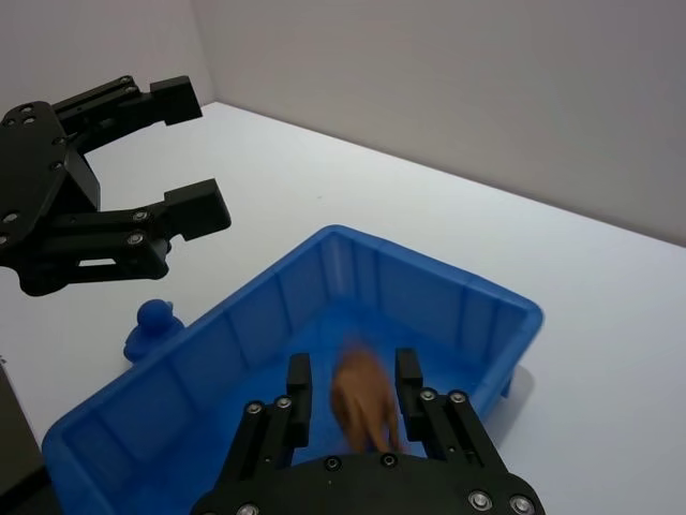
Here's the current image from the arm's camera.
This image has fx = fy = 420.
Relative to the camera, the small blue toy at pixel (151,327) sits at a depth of 327 millimeters.
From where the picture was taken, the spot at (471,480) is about 103 millimeters away.
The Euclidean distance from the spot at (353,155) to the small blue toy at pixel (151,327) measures 369 millimeters.
